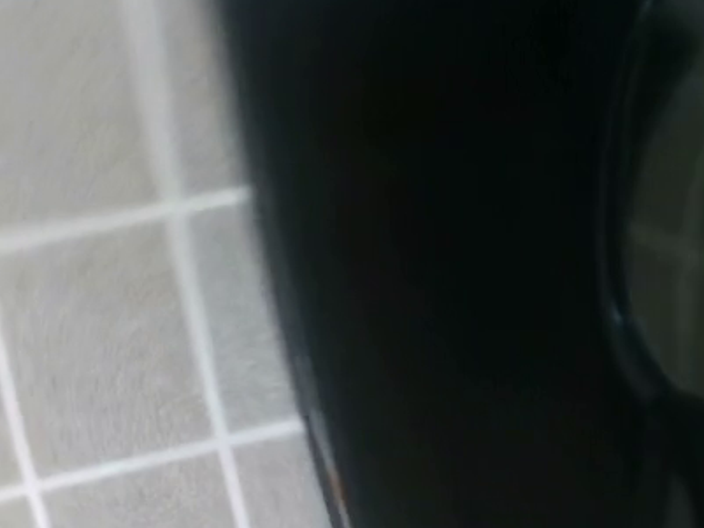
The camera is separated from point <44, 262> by 227 millimeters.
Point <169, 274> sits 228 millimeters from the camera.
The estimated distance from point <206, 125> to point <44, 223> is 40 millimeters.
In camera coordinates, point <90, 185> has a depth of 226 millimeters.
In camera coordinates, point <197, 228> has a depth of 228 millimeters.
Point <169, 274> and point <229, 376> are 26 millimeters apart.
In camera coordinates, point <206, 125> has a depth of 227 millimeters.
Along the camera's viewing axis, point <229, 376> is 230 millimeters out.
